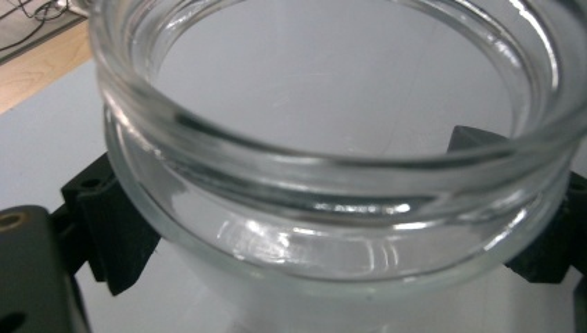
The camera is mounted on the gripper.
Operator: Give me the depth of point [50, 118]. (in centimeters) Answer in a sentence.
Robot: Point [50, 118] sits 25.3 cm from the camera.
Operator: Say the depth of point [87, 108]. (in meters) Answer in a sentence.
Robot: Along the camera's viewing axis, point [87, 108] is 0.261 m out.
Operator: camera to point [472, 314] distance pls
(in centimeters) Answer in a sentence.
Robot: The estimated depth of point [472, 314] from the camera is 17.4 cm.
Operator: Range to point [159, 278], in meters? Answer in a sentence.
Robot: The camera is separated from point [159, 278] by 0.182 m.
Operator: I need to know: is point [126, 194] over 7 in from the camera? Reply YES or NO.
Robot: NO
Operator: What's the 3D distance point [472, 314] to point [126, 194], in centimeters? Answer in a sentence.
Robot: The estimated distance from point [126, 194] to point [472, 314] is 19.3 cm.
